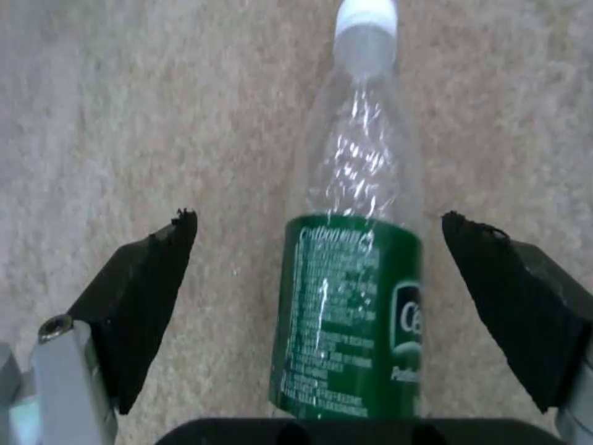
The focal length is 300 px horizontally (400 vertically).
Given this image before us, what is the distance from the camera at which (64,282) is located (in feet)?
0.611

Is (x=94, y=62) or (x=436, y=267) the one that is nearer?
(x=436, y=267)

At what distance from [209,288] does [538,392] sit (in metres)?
0.144

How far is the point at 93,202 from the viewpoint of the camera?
0.190m

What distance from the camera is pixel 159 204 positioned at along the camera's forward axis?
0.181 metres

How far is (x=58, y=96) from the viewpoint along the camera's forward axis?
0.678ft

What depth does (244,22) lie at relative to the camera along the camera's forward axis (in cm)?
18.7

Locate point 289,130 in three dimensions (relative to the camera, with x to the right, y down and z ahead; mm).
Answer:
(-5, -40, 172)

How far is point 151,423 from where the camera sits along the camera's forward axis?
16.4 centimetres

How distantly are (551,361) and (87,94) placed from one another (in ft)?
0.851

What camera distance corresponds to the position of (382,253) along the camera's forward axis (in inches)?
3.94

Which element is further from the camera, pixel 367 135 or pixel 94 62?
pixel 94 62

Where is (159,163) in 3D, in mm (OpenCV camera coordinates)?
(-85, -28, 185)

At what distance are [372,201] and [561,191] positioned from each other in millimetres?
106

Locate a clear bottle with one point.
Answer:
[355, 266]

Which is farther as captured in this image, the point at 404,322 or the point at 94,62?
the point at 94,62

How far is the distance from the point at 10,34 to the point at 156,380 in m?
0.223

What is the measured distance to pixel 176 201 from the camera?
180 mm
